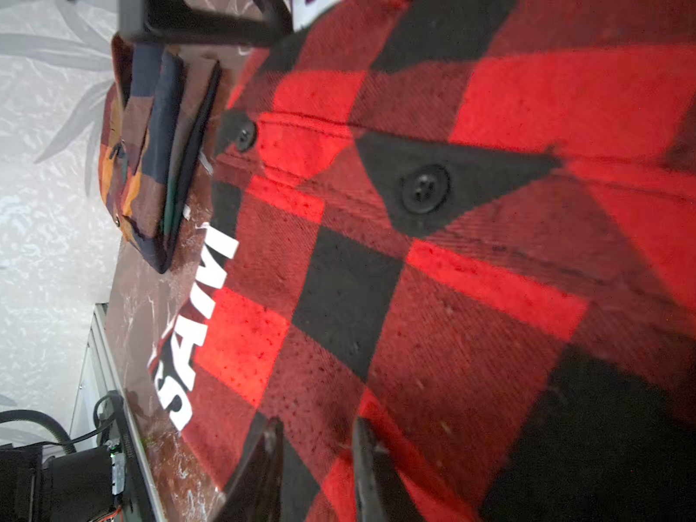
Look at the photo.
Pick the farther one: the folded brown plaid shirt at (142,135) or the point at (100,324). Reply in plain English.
When the folded brown plaid shirt at (142,135) and the point at (100,324) are compared by camera distance, the farther is the point at (100,324).
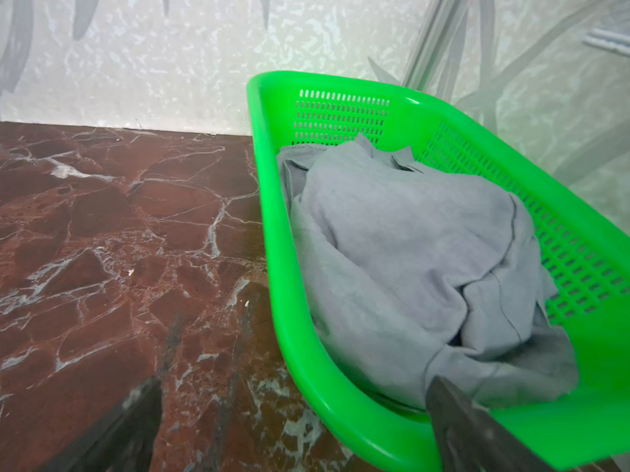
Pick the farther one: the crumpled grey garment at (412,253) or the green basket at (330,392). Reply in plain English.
When the crumpled grey garment at (412,253) and the green basket at (330,392) are compared by camera distance, the farther is the crumpled grey garment.
